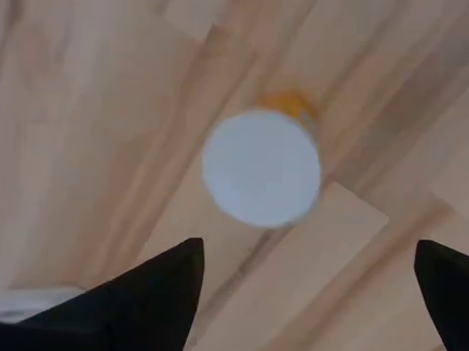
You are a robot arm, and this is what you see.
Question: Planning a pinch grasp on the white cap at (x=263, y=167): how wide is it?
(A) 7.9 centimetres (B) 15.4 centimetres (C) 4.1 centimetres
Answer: (C) 4.1 centimetres

